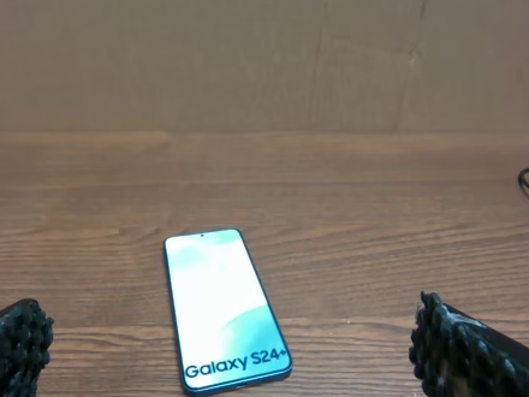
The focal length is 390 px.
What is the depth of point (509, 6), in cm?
56.2
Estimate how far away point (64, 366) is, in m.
0.267
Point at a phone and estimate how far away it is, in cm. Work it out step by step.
Pixel: (232, 348)
Endpoints: (174, 317), (270, 305)
Span in the image = sqrt((270 - 174)^2 + (317 - 305)^2) = 97 px
Real span: about 7.4 cm
Distance from the camera = focal length * real span / span in the image = 390 * 7.4 / 97 = 29.8 cm
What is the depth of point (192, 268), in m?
0.340
